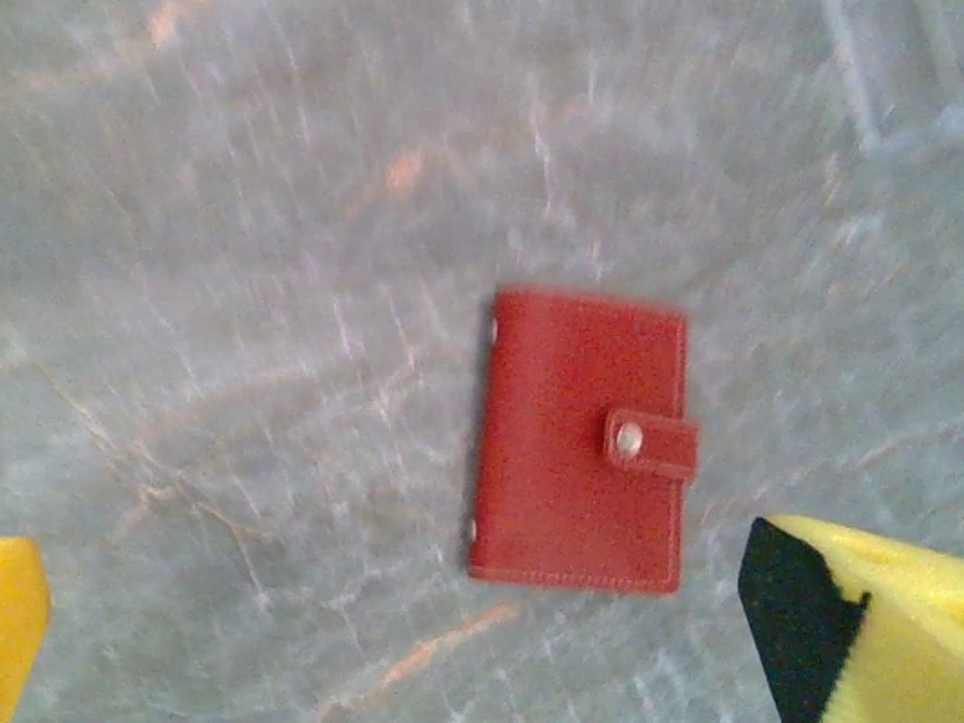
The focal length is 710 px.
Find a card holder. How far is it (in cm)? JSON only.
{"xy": [590, 438], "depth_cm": 25.6}
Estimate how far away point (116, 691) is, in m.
0.230
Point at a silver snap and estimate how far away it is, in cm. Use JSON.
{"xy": [630, 438], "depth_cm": 25.3}
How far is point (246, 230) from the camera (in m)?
0.270
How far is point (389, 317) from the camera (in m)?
0.271
